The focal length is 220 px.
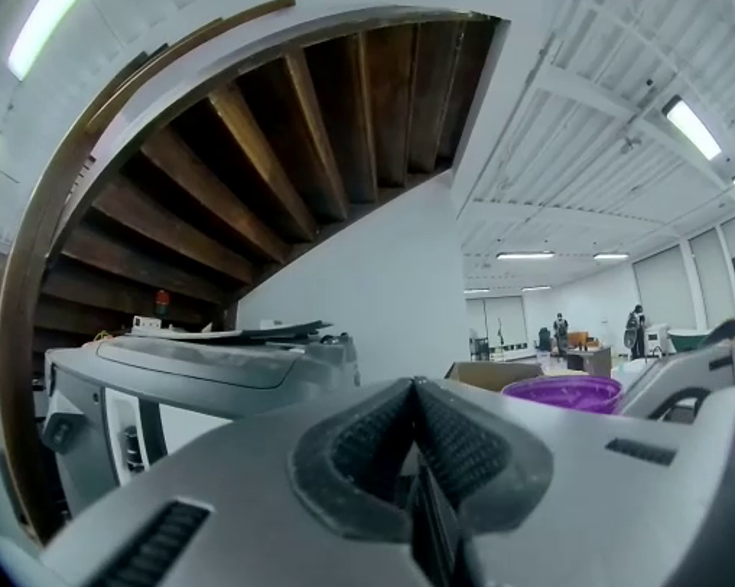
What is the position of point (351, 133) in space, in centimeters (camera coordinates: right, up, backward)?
(-11.1, 82.4, -97.2)

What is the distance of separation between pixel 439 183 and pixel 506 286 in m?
3.776

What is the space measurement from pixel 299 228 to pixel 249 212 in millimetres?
352

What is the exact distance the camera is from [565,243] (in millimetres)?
2938

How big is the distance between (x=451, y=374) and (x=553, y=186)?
246.7 cm

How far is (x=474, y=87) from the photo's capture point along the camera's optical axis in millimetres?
919

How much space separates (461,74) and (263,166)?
1248 mm

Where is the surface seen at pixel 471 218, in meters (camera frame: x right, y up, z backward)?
(1.277, 0.935, -2.404)

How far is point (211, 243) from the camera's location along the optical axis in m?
1.144

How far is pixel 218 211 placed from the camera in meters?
0.905

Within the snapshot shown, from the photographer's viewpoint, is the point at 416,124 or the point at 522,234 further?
the point at 522,234

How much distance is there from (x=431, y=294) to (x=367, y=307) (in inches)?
19.18

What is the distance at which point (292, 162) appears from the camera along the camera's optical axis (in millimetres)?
997

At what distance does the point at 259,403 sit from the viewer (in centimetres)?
27.4

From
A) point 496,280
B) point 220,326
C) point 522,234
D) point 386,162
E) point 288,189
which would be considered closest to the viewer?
point 288,189

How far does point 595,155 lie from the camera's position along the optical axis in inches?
45.17

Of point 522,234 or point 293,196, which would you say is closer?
point 293,196

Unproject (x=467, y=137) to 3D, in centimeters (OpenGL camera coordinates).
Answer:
(67.9, 112.2, -122.3)

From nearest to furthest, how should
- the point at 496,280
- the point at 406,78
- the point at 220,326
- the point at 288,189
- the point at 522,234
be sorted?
the point at 406,78 → the point at 288,189 → the point at 220,326 → the point at 522,234 → the point at 496,280

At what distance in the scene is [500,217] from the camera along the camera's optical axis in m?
2.336

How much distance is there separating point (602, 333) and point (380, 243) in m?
5.236

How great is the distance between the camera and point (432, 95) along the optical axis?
92.7 cm
